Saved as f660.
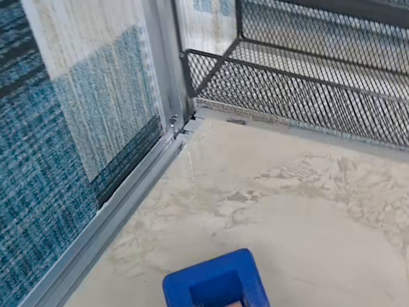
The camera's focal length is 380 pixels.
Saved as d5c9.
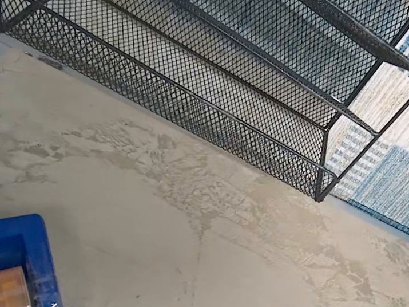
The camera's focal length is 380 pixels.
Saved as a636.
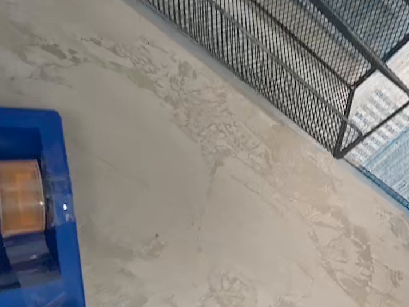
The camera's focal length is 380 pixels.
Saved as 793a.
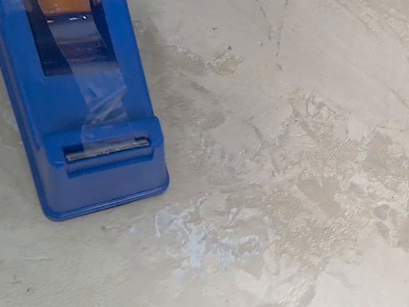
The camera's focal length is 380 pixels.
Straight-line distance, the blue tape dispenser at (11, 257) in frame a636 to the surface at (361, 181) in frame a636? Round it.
17 inches

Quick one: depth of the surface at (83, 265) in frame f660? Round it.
15 inches

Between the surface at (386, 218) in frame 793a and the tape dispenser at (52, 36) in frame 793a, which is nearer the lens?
the tape dispenser at (52, 36) in frame 793a

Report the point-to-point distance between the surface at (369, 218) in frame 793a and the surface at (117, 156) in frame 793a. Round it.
7 inches

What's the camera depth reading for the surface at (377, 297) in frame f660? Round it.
11 inches

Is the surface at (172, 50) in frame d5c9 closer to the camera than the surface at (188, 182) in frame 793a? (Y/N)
N

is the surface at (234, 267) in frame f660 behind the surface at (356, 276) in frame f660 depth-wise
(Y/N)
N

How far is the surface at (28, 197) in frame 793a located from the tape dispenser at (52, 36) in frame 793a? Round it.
3 inches

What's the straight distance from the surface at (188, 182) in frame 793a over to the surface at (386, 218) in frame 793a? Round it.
6 inches

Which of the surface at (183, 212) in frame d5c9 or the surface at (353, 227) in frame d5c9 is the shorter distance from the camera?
the surface at (183, 212) in frame d5c9

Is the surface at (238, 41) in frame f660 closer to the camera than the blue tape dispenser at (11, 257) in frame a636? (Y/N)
N

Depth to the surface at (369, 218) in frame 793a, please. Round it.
10 inches

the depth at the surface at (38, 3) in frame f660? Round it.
14 inches

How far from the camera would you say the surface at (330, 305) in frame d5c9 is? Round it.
16 inches

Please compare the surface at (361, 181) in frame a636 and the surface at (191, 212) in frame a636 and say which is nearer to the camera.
the surface at (191, 212) in frame a636

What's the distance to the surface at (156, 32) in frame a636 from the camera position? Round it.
19 inches

